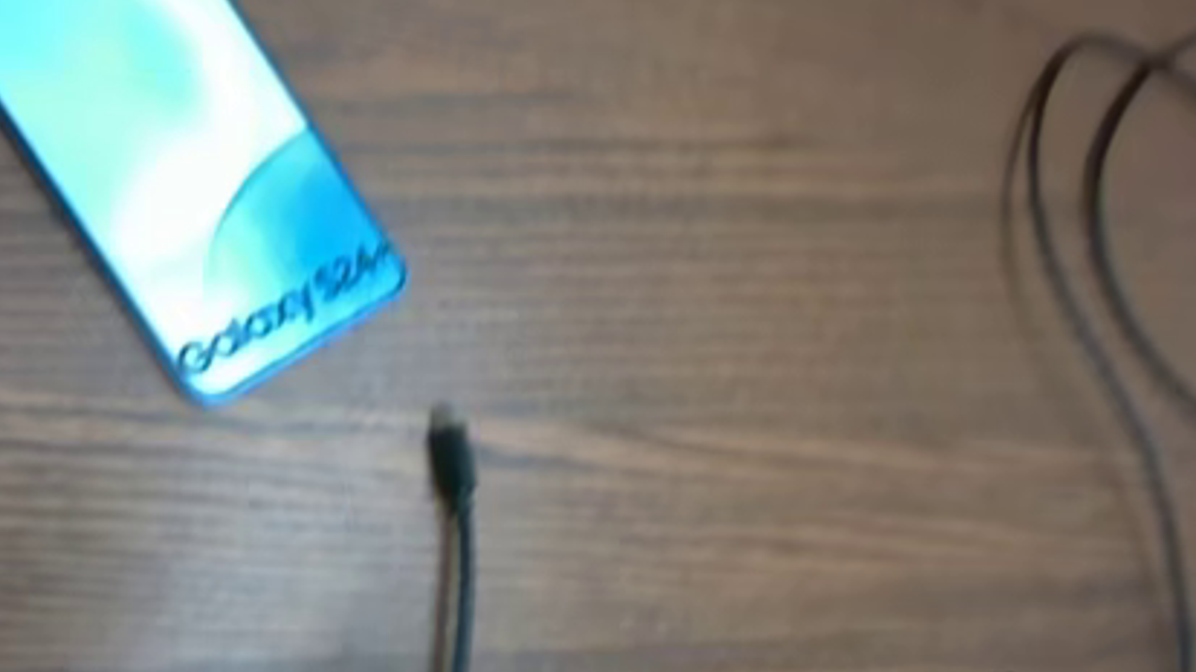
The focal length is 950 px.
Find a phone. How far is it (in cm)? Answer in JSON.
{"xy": [157, 120], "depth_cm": 26.8}
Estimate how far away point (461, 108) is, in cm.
31.7
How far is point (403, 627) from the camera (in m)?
0.278
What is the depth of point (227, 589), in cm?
26.1
